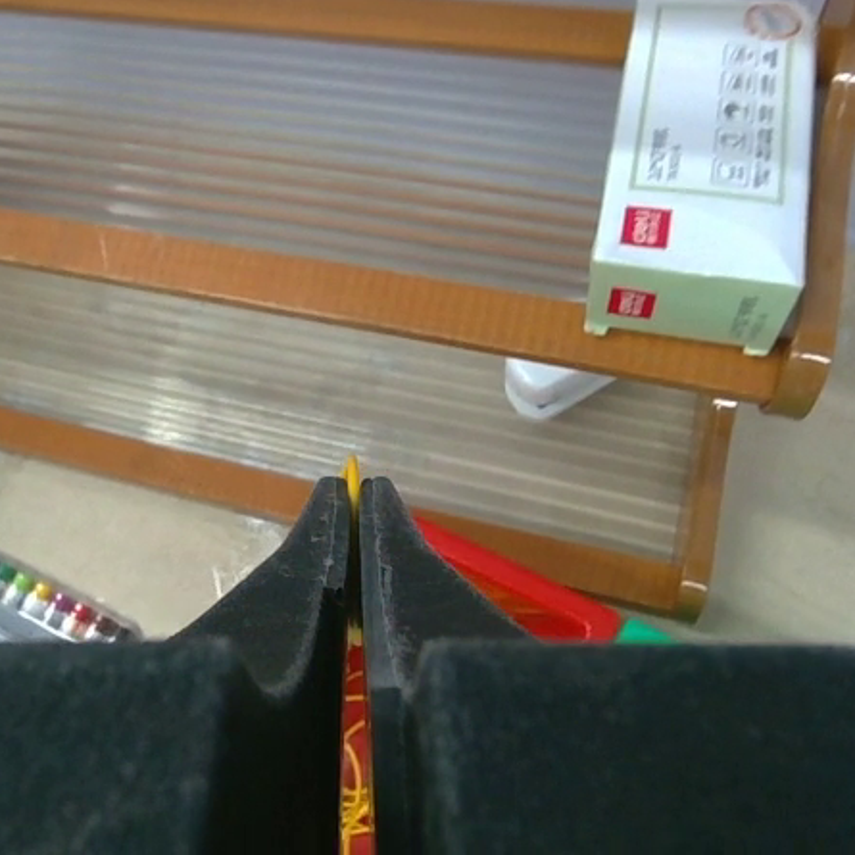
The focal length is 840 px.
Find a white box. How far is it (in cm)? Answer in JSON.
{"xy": [708, 164], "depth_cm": 23.6}
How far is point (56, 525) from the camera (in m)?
0.436
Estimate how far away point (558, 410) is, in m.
0.390
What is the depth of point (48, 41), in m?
0.366
